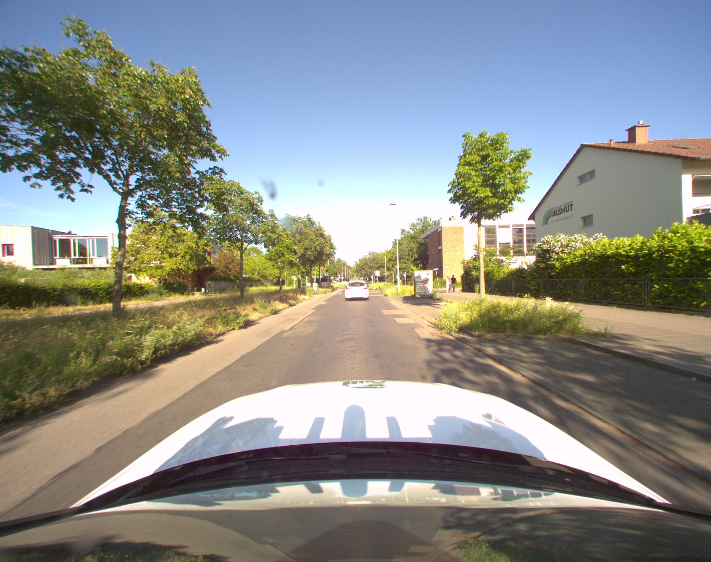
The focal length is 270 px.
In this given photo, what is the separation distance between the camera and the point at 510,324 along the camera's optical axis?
670cm

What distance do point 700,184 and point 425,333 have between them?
16.2 meters

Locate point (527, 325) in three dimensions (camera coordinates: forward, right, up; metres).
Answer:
(6.55, 4.12, -1.12)

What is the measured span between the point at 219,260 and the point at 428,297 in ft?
91.8

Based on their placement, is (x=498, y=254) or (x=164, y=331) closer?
(x=164, y=331)

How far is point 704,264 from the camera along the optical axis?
294 inches

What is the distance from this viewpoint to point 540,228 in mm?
21132

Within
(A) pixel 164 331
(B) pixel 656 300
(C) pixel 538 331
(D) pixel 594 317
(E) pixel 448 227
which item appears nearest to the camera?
(A) pixel 164 331

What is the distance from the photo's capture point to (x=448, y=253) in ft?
137

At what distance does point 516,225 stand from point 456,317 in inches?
1617

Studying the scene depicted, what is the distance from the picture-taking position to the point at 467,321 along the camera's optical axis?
7.59 metres

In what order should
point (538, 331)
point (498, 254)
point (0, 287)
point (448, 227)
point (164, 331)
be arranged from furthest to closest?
point (448, 227)
point (498, 254)
point (0, 287)
point (538, 331)
point (164, 331)

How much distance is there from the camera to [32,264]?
28.3m

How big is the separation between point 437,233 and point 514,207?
36.6m

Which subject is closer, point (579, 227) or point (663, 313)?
point (663, 313)

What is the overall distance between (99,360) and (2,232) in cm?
4098

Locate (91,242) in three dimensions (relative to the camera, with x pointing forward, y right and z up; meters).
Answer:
(30.97, -31.30, 4.28)

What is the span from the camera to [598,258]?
1059cm

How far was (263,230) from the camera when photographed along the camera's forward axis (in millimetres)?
15523

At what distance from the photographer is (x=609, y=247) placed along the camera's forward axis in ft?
33.1

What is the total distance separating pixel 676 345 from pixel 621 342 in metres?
0.76

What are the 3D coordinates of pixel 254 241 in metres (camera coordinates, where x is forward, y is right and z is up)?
(16.13, -6.45, 2.26)

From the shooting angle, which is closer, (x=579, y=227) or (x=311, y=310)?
(x=311, y=310)
